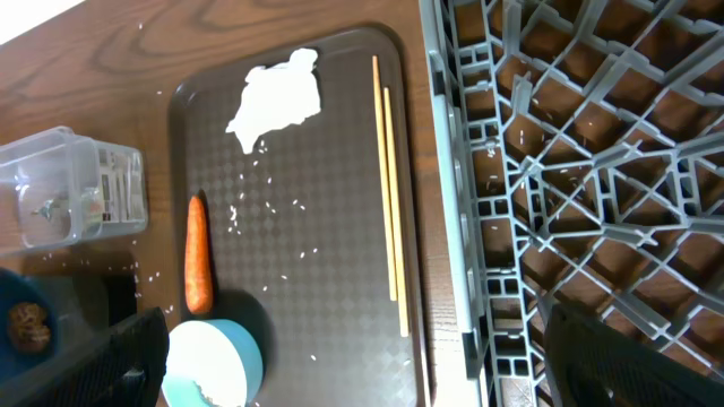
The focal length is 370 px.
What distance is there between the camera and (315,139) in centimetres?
39.0

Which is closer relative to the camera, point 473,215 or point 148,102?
point 473,215

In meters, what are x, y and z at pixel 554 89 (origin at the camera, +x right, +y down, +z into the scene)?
(0.164, -0.093, 0.304)

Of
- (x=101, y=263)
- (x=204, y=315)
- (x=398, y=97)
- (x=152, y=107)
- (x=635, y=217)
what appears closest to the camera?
(x=635, y=217)

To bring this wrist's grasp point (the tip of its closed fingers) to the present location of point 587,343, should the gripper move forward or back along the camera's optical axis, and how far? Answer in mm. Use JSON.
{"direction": "back", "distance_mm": 18}

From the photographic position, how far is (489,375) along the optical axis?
0.29 meters

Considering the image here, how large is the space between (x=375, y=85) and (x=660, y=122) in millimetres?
236

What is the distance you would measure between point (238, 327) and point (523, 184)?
12.88 inches

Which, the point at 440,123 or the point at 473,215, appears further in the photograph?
the point at 473,215

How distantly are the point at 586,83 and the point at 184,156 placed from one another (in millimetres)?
436

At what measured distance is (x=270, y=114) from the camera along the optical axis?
406 mm

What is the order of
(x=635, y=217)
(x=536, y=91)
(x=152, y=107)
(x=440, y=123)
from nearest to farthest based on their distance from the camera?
1. (x=440, y=123)
2. (x=635, y=217)
3. (x=536, y=91)
4. (x=152, y=107)

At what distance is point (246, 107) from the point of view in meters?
0.42

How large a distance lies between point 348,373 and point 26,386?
1.142 feet

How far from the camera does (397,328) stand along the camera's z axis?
353mm

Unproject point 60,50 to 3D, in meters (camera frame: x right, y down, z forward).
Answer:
(-0.462, -0.234, 0.564)

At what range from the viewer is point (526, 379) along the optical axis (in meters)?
0.30

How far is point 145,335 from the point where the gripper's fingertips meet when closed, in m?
0.05

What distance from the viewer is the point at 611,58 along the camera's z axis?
0.806 feet

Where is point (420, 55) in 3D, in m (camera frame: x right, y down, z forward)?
(0.059, -0.139, 0.351)

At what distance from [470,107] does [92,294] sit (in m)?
0.55

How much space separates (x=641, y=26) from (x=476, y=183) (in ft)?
0.56

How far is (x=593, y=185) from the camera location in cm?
28.3

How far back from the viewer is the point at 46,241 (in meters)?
0.56

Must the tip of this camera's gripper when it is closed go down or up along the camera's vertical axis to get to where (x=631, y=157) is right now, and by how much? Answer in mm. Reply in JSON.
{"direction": "up", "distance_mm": 62}

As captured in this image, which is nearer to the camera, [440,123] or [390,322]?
[440,123]

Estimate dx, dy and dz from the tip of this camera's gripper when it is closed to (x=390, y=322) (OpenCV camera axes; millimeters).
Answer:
(32, 83, 261)
